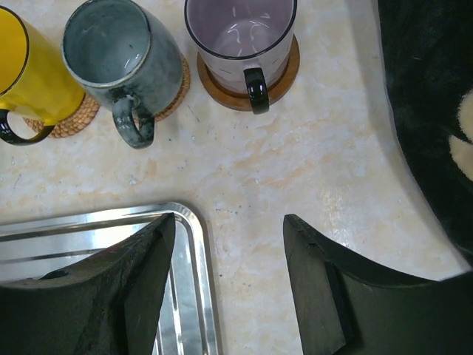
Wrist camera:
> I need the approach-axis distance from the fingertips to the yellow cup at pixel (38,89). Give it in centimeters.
~15.5 cm
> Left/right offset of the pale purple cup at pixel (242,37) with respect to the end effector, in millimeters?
right 10 mm
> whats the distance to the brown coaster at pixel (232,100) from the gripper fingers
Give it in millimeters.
~188 mm
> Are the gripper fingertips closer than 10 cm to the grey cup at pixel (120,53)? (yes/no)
no
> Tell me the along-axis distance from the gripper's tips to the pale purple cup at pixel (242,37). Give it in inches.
~8.9 in
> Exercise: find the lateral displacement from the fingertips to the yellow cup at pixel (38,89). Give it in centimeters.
left 17.9 cm
